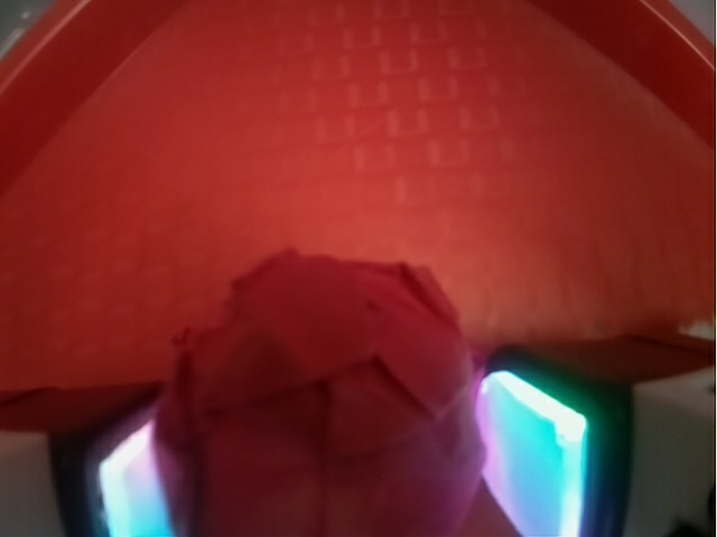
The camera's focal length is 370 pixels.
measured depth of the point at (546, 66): 82 millimetres
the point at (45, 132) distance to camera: 82 millimetres
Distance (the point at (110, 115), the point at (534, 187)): 98 millimetres
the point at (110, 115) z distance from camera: 83 millimetres
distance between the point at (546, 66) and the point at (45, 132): 120 millimetres
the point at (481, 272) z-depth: 75 millimetres
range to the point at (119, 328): 77 millimetres
